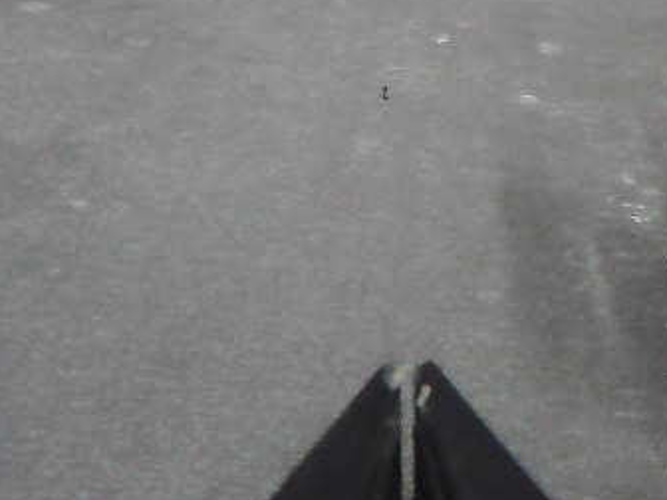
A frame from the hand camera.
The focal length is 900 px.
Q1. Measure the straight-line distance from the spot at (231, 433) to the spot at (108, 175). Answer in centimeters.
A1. ~15.6cm.

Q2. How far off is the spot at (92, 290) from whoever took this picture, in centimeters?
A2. ~33.1cm.

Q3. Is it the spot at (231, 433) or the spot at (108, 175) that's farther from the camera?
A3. The spot at (108, 175).

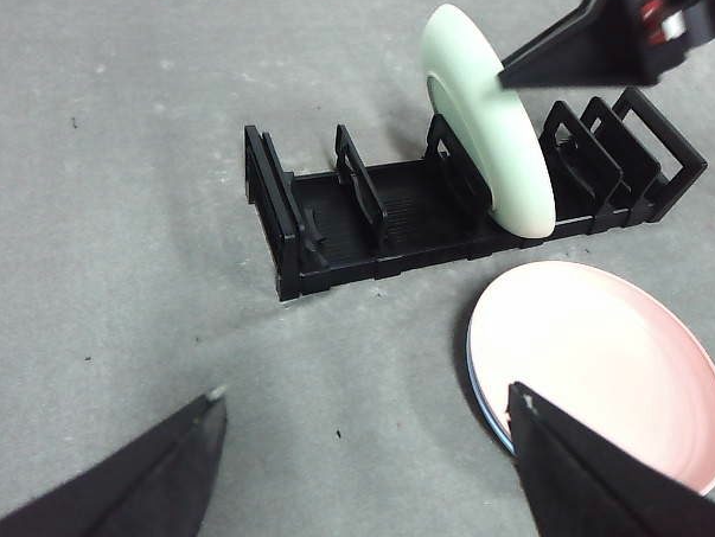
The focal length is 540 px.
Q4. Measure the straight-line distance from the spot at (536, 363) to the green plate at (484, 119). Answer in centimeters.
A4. ~19.6cm.

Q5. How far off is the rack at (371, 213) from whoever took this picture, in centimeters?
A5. ~42.2cm.

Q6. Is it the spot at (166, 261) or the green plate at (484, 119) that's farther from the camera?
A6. The spot at (166, 261).

